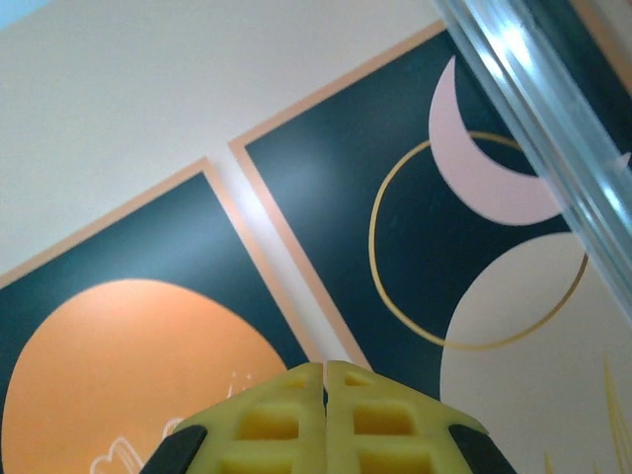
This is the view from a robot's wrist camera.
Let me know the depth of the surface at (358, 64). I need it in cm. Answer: Approximately 34.5 centimetres
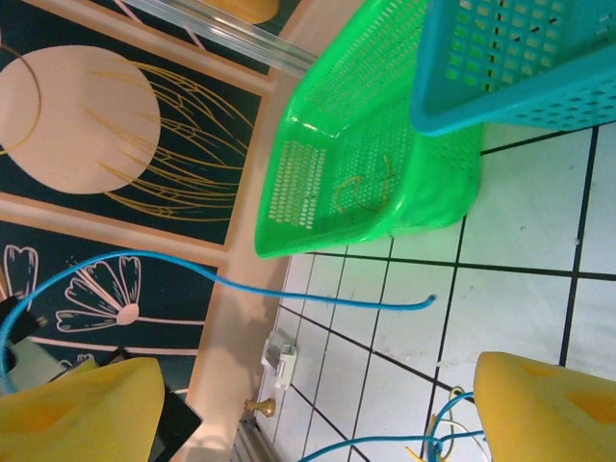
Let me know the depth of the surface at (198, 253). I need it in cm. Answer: Approximately 71.3 centimetres
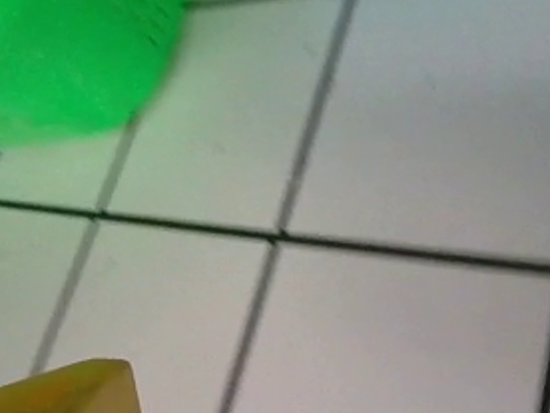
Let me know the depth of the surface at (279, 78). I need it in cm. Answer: Approximately 29.3 centimetres
